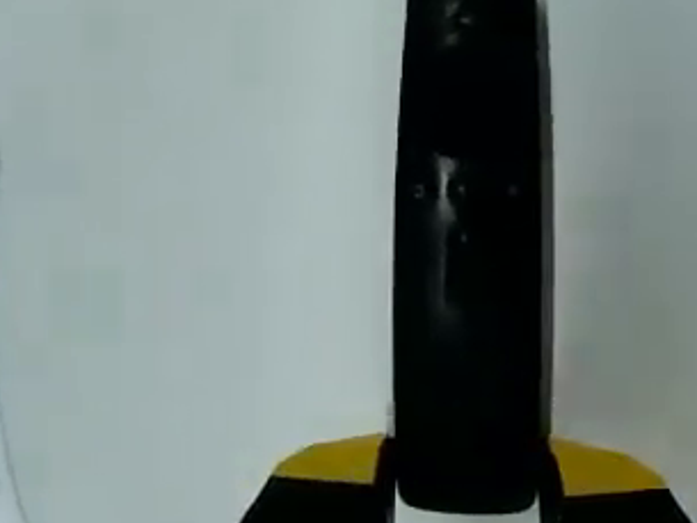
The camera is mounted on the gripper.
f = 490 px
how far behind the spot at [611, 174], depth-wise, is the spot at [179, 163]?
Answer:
4.4 cm
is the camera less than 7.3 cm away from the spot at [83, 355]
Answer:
nope
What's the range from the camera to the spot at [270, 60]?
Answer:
14.9 cm
